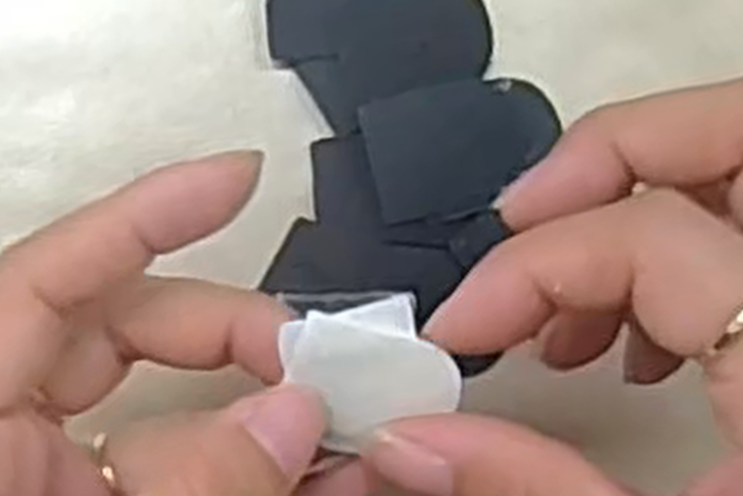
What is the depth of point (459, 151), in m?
0.29
